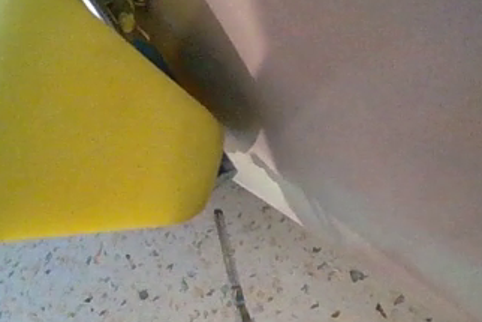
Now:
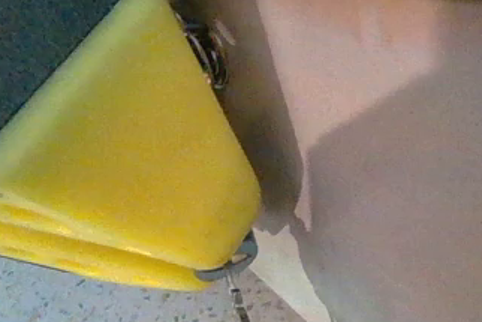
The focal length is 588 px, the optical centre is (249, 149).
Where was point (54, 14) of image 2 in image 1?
moved
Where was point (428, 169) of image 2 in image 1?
moved
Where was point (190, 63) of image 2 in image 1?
moved
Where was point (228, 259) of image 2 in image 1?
moved
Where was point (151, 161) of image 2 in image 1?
moved
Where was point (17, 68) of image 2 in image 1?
moved
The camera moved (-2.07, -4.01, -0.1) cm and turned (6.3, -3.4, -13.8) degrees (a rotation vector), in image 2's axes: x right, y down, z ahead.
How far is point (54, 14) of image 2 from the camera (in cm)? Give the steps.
In image 1: it moved, so can't triangulate
Depth by eye ≈ 7.8 cm
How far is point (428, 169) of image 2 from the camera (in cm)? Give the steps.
In image 1: it moved, so can't triangulate
Depth by eye ≈ 6.8 cm
